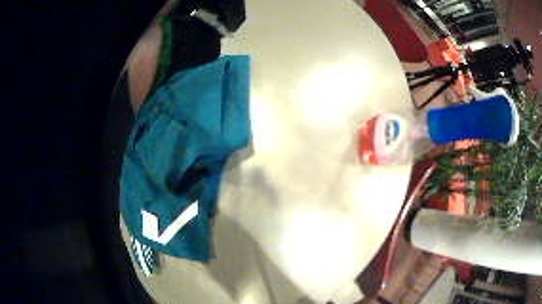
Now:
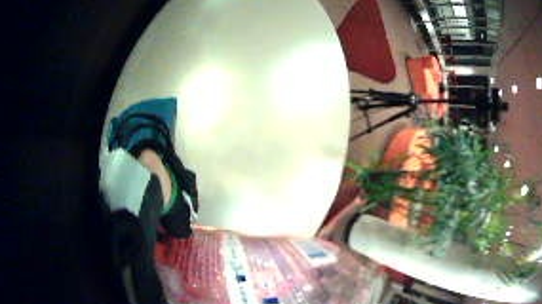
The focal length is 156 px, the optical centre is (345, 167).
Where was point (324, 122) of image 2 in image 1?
[392, 89]
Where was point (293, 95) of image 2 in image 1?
[362, 66]
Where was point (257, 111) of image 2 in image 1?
[336, 77]
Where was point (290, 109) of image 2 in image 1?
[362, 77]
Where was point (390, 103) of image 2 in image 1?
[435, 75]
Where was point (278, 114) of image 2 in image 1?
[355, 81]
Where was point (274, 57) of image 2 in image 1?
[335, 38]
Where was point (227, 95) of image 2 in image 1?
[305, 64]
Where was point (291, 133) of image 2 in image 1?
[370, 97]
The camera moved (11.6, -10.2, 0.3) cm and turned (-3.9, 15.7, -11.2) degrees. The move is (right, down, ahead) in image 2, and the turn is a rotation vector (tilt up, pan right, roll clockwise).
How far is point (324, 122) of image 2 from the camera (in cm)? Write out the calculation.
Match in image 1: (392, 89)
Lens distortion: too large to triangulate
Estimated depth ≈ 38.2 cm
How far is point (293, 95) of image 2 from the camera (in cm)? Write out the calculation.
Match in image 1: (362, 66)
Lens distortion: too large to triangulate
Estimated depth ≈ 31.2 cm
